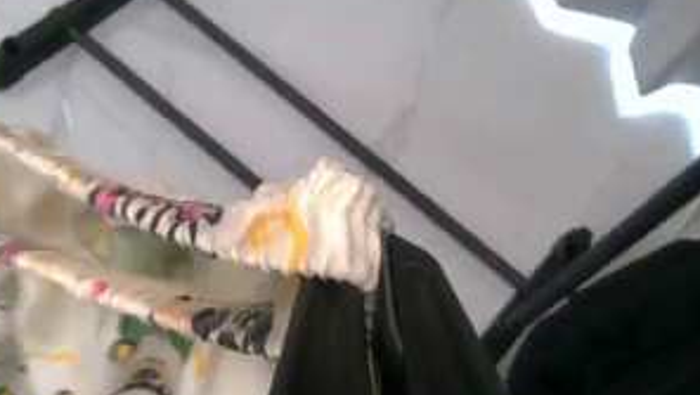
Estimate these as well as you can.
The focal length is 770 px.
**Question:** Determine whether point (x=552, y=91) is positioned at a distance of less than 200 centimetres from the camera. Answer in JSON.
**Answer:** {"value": true}

